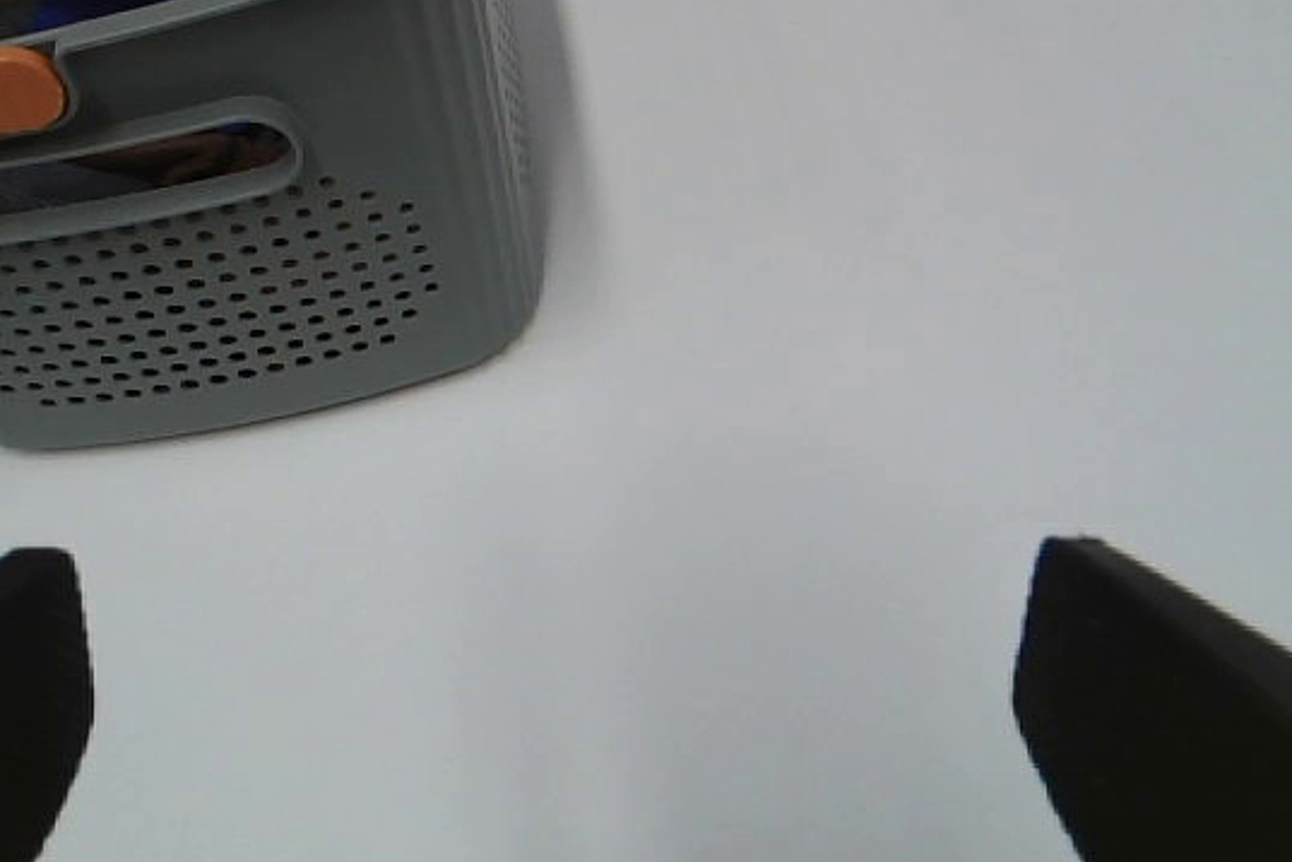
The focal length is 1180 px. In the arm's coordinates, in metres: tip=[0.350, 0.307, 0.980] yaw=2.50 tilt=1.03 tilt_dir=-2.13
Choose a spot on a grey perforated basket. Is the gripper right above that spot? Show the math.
Grey perforated basket: pixel (200, 297)
Spot straight below the gripper: below the picture
Offset right in the picture ≈ -0.134 m
Offset up in the picture ≈ 0.192 m
Picture right, in the arm's axes = (cos(yaw), sin(yaw)) = (cos(2.50), sin(2.50)) = (-0.801, 0.598)
Picture up, in the arm's axes = (-sin(yaw), cos(yaw)) = (-0.598, -0.801)
Move = offset right * picture right + offset up * picture up = -0.134 * (-0.801, 0.598) + 0.192 * (-0.598, -0.801) = (-0.007, -0.234) m
Target = tip + move = (0.350, 0.307) + (-0.007, -0.234) = (0.343, 0.073) m
Length of the move = sqrt((-0.007)^2 + (-0.234)^2) = 0.234 m
Lined up (within 0.02 m)? 0.234 >= 0.02, so no
